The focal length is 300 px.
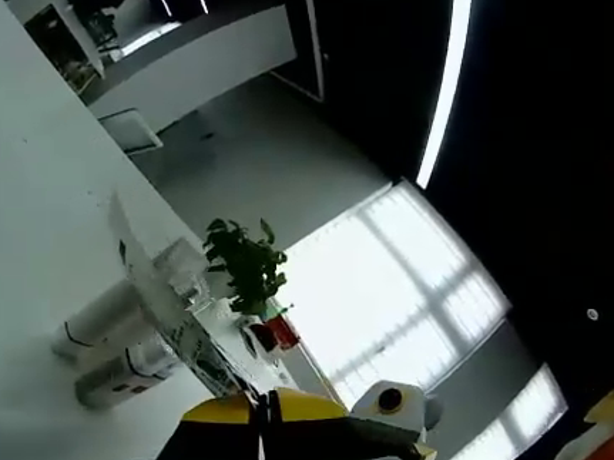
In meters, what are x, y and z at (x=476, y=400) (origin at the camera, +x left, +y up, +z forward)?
(-1.561, -1.419, 2.017)

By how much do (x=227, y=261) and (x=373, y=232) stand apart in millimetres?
2033

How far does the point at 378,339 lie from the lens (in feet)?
7.86

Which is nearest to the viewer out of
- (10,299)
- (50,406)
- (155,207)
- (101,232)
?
(50,406)

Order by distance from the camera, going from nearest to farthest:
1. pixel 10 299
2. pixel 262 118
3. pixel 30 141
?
pixel 10 299 < pixel 30 141 < pixel 262 118

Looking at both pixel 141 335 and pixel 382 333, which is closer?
pixel 141 335

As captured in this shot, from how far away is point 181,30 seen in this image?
7.824 ft

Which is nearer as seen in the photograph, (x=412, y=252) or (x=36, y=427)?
(x=36, y=427)

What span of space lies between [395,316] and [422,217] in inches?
40.50

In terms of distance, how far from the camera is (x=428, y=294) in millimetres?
2526

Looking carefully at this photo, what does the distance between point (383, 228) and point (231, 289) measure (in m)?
2.06

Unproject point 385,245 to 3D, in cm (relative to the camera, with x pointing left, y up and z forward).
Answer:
(-73.8, -13.7, 275.9)

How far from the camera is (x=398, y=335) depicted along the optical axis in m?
2.39

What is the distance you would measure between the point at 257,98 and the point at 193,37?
140.3 cm

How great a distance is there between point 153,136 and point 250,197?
177.8 centimetres

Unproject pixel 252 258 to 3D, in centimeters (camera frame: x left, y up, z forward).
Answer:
(18.9, -9.9, 103.8)

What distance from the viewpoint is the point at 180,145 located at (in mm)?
3283

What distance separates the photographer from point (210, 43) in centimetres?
236.3

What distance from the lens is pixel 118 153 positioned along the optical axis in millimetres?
951

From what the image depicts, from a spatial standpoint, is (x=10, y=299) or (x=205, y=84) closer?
(x=10, y=299)

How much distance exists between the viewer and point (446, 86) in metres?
1.66

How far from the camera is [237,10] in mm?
2474

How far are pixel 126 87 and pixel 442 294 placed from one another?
3.43m
